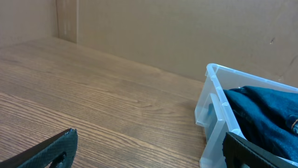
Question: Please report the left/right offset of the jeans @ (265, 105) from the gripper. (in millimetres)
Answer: Should be 214 millimetres to the right.

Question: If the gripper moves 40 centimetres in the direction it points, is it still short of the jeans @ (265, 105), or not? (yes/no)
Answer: No

